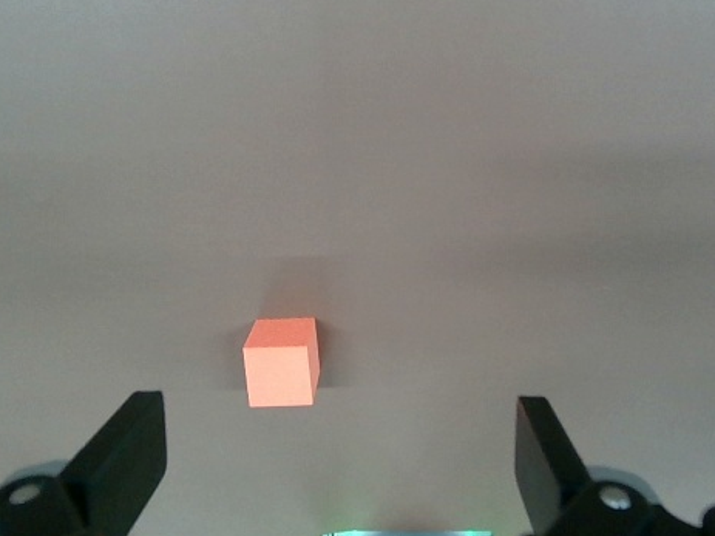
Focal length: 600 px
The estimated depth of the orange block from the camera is 55.3 centimetres.
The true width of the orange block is 7.0 centimetres.
